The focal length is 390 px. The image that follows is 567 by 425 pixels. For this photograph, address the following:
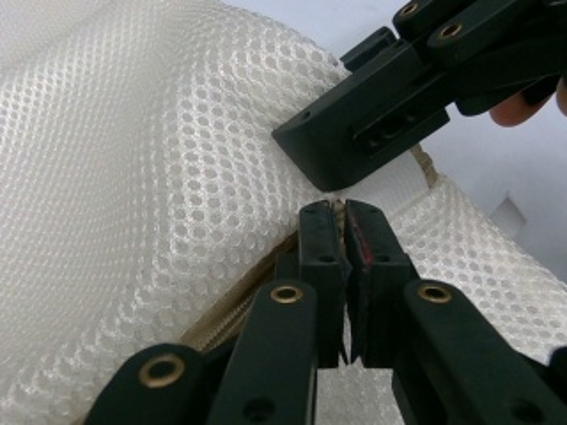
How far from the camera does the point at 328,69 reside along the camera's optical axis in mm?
112

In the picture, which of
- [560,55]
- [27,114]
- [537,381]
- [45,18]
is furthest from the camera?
[45,18]

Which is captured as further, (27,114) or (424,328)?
(27,114)

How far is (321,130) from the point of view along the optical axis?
9.8 cm

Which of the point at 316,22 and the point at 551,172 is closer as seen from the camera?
the point at 551,172

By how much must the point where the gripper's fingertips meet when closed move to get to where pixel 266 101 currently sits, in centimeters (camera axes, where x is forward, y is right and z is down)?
(0.6, -2.0, -4.2)

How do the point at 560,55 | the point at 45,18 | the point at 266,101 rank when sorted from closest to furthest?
the point at 560,55 → the point at 266,101 → the point at 45,18

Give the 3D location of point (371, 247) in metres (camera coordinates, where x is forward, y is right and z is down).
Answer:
(0.079, 0.018, 0.007)

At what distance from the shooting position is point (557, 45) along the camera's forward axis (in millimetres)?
72

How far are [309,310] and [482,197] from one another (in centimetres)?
16.3

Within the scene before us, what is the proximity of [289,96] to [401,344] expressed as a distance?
0.255 ft

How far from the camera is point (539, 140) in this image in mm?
216

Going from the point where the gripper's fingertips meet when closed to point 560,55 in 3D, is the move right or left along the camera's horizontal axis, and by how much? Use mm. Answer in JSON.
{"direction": "right", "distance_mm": 40}

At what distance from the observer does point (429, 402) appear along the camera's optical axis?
0.061 metres

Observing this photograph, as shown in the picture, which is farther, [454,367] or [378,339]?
[378,339]

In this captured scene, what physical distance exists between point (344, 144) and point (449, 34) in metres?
0.034

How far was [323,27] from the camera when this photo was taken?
0.877ft

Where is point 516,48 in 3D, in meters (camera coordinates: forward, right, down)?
(0.075, 0.047, -0.033)

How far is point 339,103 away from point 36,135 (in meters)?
0.159

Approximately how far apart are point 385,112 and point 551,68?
0.035 metres

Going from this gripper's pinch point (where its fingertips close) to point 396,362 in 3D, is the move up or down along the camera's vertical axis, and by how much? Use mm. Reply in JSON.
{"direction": "down", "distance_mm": 21}

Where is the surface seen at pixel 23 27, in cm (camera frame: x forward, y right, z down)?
(22.7, -15.0, -10.7)

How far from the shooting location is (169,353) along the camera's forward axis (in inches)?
2.31

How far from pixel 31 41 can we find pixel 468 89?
24.0 cm

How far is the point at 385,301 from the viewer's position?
7.3cm

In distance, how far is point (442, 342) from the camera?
5.4 cm

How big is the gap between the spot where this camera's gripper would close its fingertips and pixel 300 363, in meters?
0.063
